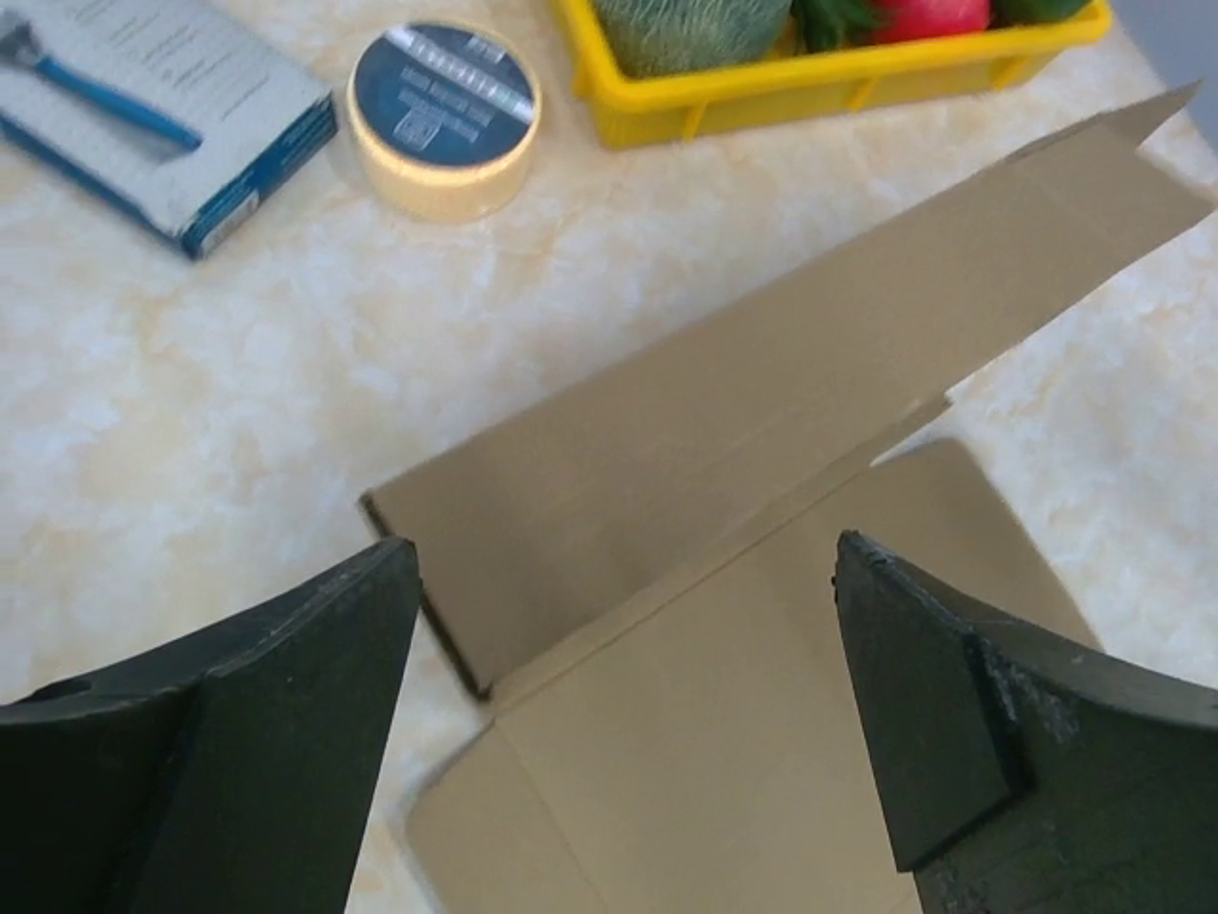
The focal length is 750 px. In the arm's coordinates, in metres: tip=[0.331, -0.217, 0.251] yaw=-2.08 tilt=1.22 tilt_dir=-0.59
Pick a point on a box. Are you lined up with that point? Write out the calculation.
Box: at (628, 543)
Going straight down, the gripper lands at: (578, 600)
Error right in the picture ≈ 0.014 m
Error up in the picture ≈ 0.017 m
Picture right, in the arm's axes = (cos(yaw), sin(yaw)) = (cos(-2.08), sin(-2.08)) = (-0.487, -0.873)
Picture up, in the arm's axes = (-sin(yaw), cos(yaw)) = (0.873, -0.487)
Move = error right × picture right + error up × picture up = 0.014 × (-0.487, -0.873) + 0.017 × (0.873, -0.487) = (0.008, -0.021) m
New position = tip + move = (0.331, -0.217) + (0.008, -0.021) = (0.339, -0.238) m
Distance to move = √(0.008² + (-0.021)²) = 0.022 m
Lined up (within 0.02 m)? 0.022 ≥ 0.02, so no
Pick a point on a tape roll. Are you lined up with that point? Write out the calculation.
Tape roll: at (442, 96)
Going straight down, the gripper lands at: (578, 600)
Error right in the picture ≈ -0.063 m
Error up in the picture ≈ 0.281 m
Picture right, in the arm's axes = (cos(yaw), sin(yaw)) = (cos(-2.08), sin(-2.08)) = (-0.487, -0.873)
Picture up, in the arm's axes = (-sin(yaw), cos(yaw)) = (0.873, -0.487)
Move = error right × picture right + error up × picture up = -0.063 × (-0.487, -0.873) + 0.281 × (0.873, -0.487) = (0.276, -0.082) m
New position = tip + move = (0.331, -0.217) + (0.276, -0.082) = (0.607, -0.299) m
Distance to move = √(0.276² + (-0.082)²) = 0.288 m
Lined up (within 0.02 m)? 0.288 ≥ 0.02, so no
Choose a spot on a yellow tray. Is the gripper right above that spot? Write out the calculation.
Yellow tray: at (788, 86)
Going straight down, the gripper lands at: (578, 600)
Error right in the picture ≈ 0.130 m
Error up in the picture ≈ 0.314 m
Picture right, in the arm's axes = (cos(yaw), sin(yaw)) = (cos(-2.08), sin(-2.08)) = (-0.487, -0.873)
Picture up, in the arm's axes = (-sin(yaw), cos(yaw)) = (0.873, -0.487)
Move = error right × picture right + error up × picture up = 0.130 × (-0.487, -0.873) + 0.314 × (0.873, -0.487) = (0.211, -0.266) m
New position = tip + move = (0.331, -0.217) + (0.211, -0.266) = (0.542, -0.483) m
Distance to move = √(0.211² + (-0.266)²) = 0.340 m
Lined up (within 0.02 m)? 0.340 ≥ 0.02, so no
